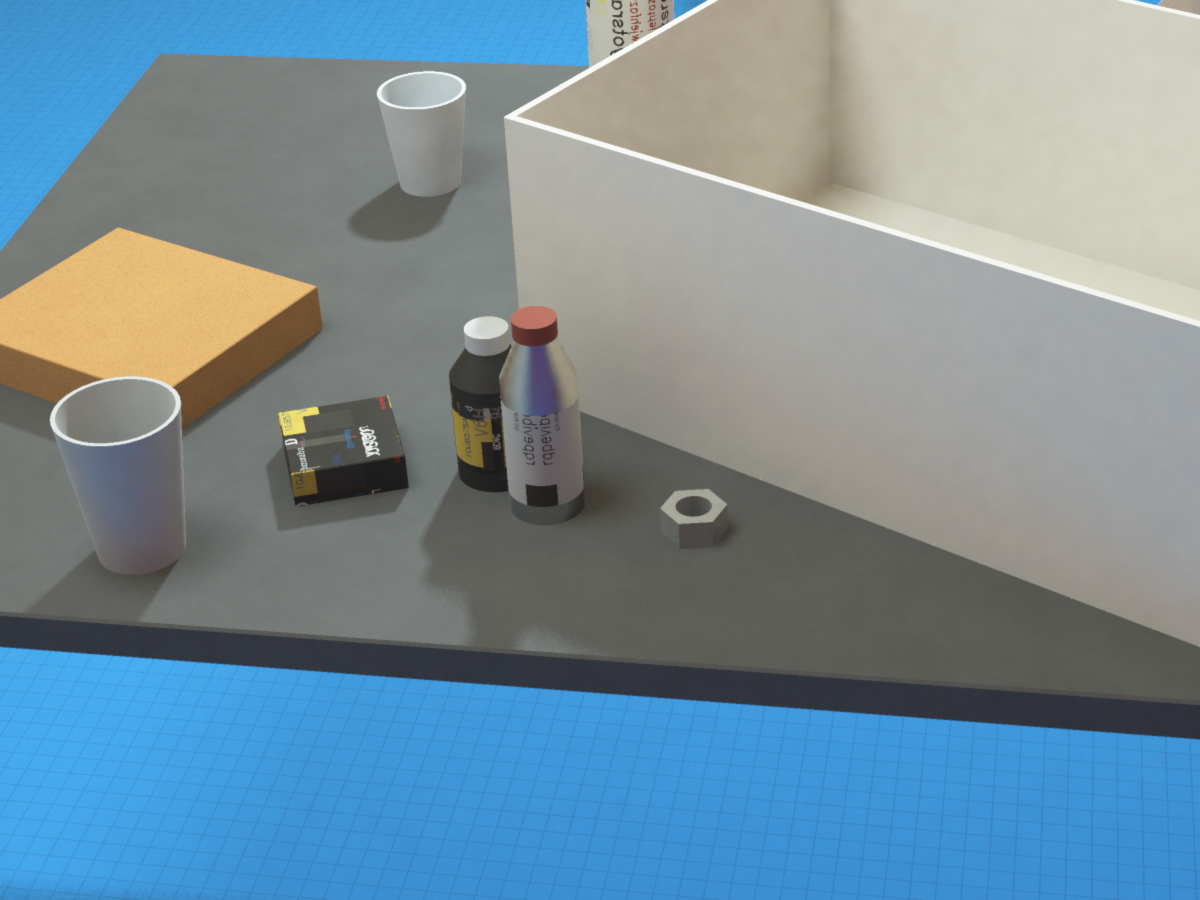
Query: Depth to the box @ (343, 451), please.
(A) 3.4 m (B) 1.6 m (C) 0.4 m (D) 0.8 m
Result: B
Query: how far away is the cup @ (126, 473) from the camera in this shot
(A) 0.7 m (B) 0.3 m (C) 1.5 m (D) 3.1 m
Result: C
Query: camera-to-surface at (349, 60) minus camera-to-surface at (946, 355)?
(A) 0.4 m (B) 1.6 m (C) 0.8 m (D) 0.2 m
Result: C
